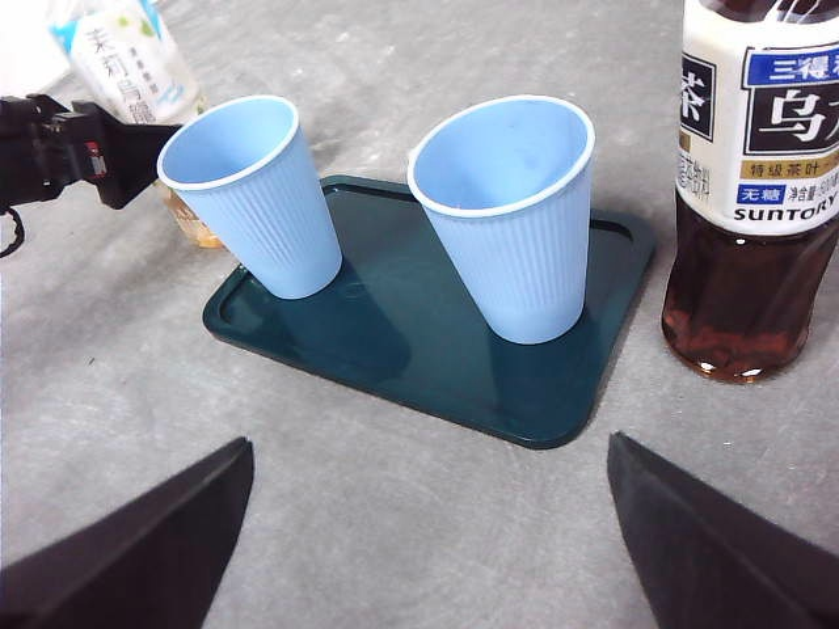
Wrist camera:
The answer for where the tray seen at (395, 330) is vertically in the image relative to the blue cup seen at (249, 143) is down.
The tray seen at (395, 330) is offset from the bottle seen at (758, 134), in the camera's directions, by 123 mm to the left, 66 mm down and 176 mm forward.
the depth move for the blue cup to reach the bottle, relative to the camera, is closer
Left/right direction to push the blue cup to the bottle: right.
